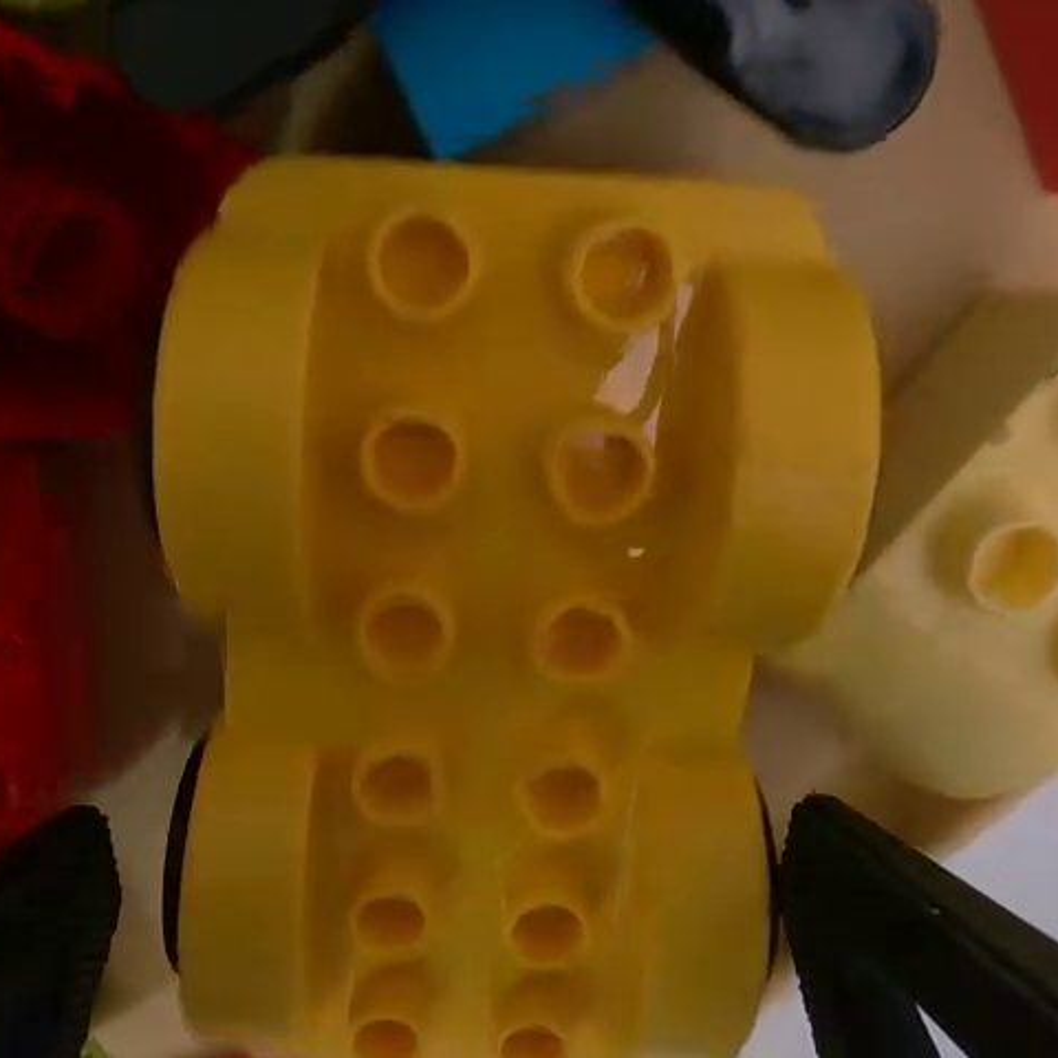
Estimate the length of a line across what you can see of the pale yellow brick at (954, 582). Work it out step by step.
Physical span ≈ 5.0 cm
Edges: (954, 331), (954, 796)
Span in the image = 796 − 331 = 465 px
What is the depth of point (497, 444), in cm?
7.2
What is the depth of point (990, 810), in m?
0.09
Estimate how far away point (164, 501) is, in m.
0.07
